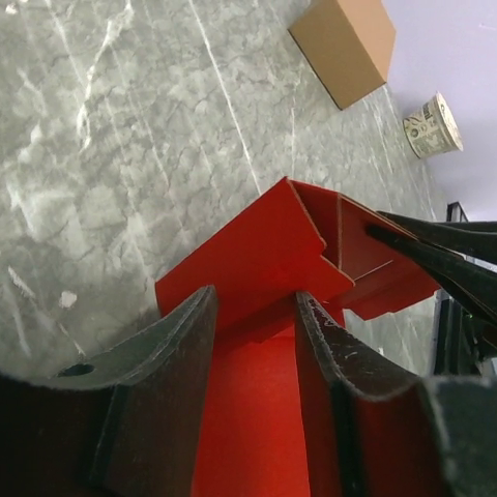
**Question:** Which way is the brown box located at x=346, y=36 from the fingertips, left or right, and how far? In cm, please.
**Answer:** 7.1 cm right

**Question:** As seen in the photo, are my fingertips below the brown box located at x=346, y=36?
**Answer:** yes

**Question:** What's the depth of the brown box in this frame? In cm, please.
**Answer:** ~36.2 cm

